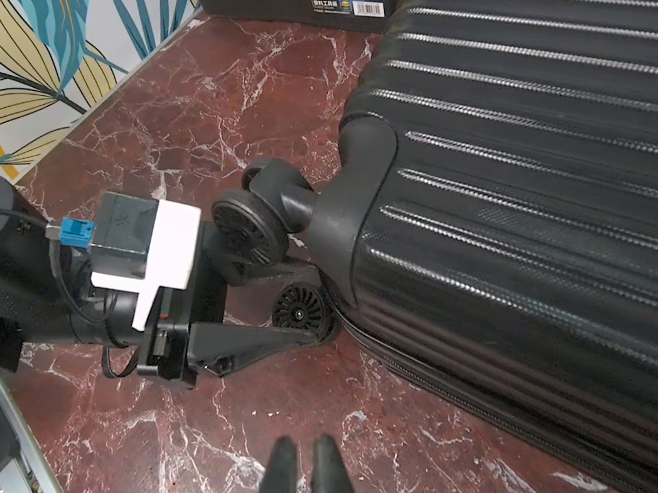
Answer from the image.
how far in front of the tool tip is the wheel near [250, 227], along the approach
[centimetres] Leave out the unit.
15.5
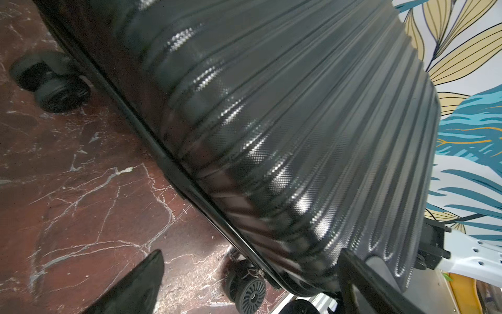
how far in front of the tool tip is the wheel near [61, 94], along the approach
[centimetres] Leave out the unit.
15.1
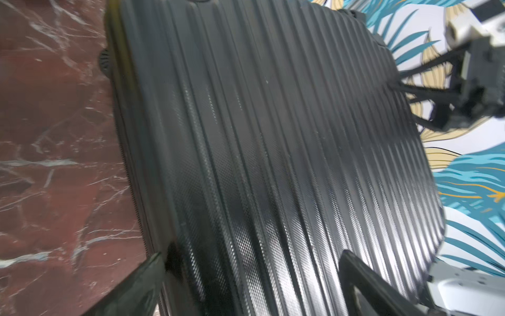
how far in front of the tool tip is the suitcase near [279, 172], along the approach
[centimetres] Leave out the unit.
4.9
